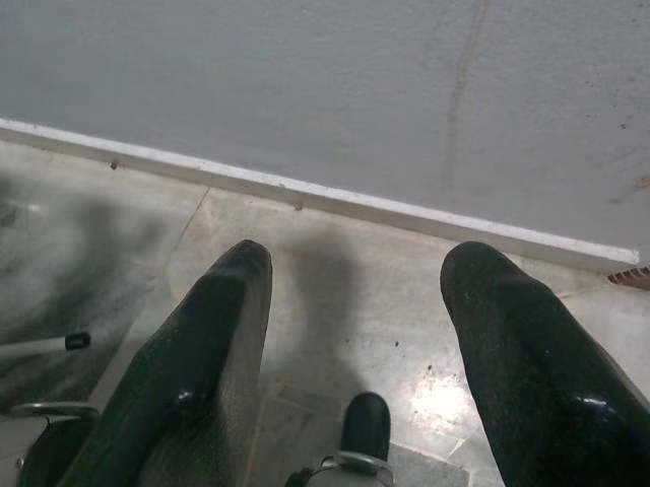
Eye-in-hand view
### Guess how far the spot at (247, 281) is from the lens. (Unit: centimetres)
Close to 7.7 centimetres.

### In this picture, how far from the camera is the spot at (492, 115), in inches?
Its depth is about 14.0 inches.

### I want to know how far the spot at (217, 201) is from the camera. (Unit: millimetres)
745 millimetres from the camera.

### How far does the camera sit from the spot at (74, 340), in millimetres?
About 733 millimetres from the camera.

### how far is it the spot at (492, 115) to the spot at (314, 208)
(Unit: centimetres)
Roughly 40.0 centimetres.

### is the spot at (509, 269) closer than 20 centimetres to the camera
Yes.

